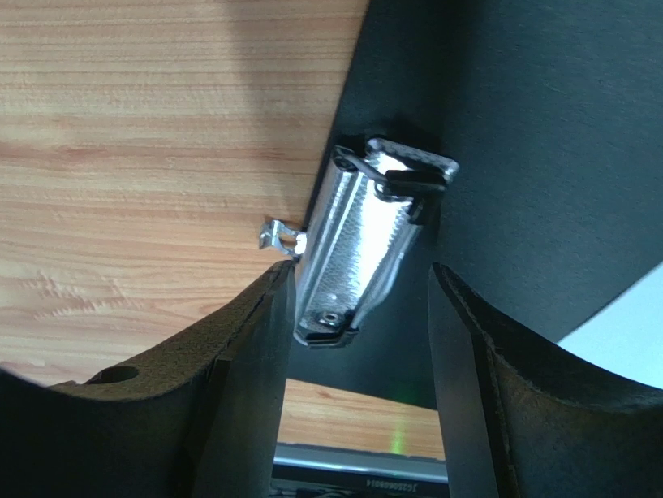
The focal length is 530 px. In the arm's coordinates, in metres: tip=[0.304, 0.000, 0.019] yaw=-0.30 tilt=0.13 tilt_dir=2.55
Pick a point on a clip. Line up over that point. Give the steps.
Clip: pixel (361, 242)
Where the gripper would land: (364, 258)
Error right in the picture ≈ 0.000 m
Error up in the picture ≈ 0.007 m
Picture right, in the arm's axes = (cos(yaw), sin(yaw)) = (cos(-0.30), sin(-0.30)) = (0.955, -0.296)
Picture up, in the arm's axes = (-sin(yaw), cos(yaw)) = (0.296, 0.955)
Move = error right * picture right + error up * picture up = 0.000 * (0.955, -0.296) + 0.007 * (0.296, 0.955) = (0.002, 0.007) m
Goal = tip + move = (0.304, 0.000) + (0.002, 0.007) = (0.306, 0.007) m
Distance to move = sqrt(0.002^2 + 0.007^2) = 0.007 m
Lined up before the move (within 0.02 m)? 0.007 < 0.02, so yes
